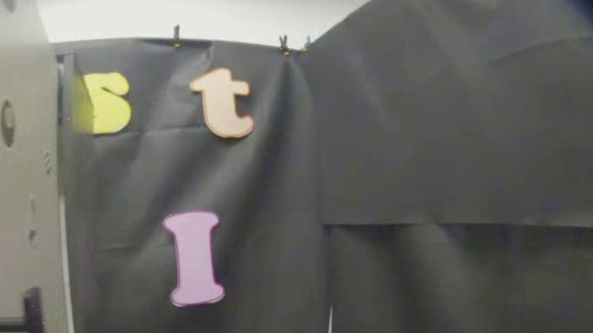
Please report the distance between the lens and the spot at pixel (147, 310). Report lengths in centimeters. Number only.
89.8
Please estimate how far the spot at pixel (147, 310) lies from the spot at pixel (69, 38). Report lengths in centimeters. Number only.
110.7
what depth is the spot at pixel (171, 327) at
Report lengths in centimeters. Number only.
91.8
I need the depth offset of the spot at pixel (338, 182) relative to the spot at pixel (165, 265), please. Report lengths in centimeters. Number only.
18.8
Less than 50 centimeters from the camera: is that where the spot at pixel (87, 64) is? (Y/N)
N
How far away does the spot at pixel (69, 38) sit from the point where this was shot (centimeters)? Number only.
104.2
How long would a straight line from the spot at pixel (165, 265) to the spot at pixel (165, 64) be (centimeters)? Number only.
76.4
